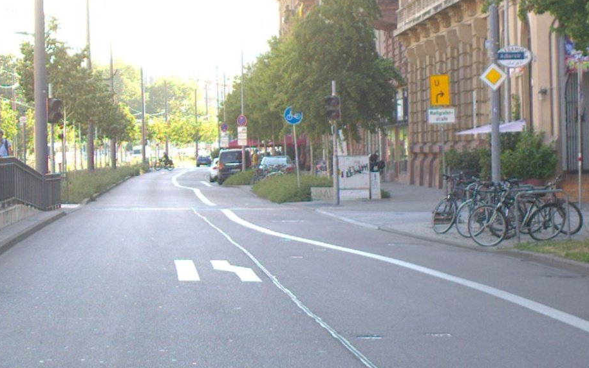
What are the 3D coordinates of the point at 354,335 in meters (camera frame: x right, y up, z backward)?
(0.51, -1.29, -18.99)

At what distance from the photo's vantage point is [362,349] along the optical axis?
1771 cm

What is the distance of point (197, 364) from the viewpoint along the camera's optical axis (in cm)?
1609

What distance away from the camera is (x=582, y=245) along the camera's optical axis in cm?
3430

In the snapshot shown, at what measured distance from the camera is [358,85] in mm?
72233

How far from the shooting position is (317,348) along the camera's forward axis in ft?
58.0

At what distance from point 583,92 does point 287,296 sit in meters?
36.1

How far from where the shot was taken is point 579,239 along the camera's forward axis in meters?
37.5

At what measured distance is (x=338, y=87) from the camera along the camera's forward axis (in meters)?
73.1

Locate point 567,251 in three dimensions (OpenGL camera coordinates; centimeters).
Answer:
(409, -101, -3337)

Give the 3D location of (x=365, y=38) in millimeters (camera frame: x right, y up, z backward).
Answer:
(2359, 4780, -73093)

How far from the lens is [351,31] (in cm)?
7327

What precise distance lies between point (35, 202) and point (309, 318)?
2468 centimetres

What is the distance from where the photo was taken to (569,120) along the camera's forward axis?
194ft
